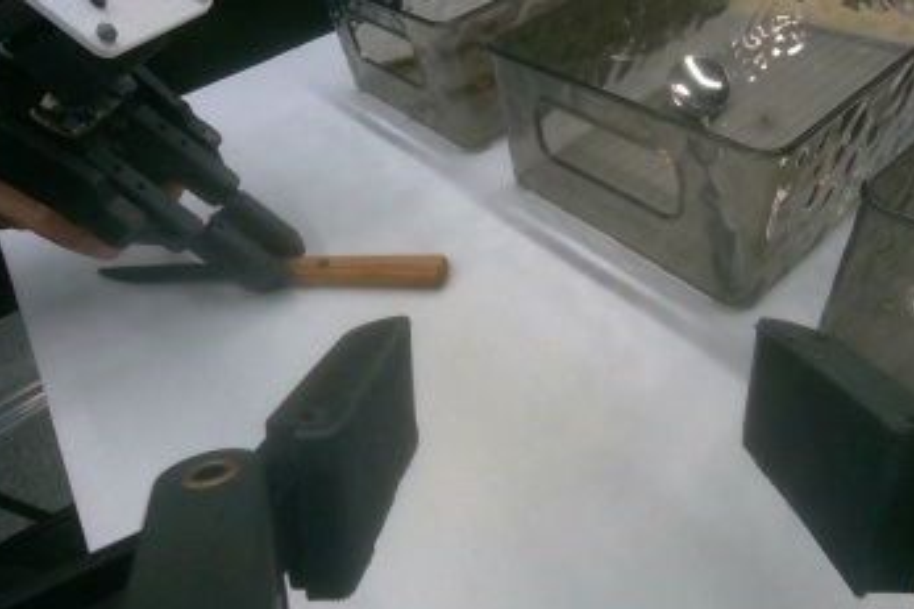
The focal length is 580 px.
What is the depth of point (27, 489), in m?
1.00
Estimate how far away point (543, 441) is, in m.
0.21
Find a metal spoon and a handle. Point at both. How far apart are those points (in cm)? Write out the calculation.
Metal spoon: at (699, 75), depth ≈ 32.9 cm
Handle: at (372, 270), depth ≈ 27.0 cm
Difference in the image plane ≈ 20.8 cm
Depth difference = 32.9 − 27.0 = 5.9 cm
Total distance = √(difference in the image plane² + depth difference²) = √(20.8² + 5.9²) = 21.6 cm
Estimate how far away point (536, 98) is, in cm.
25.5
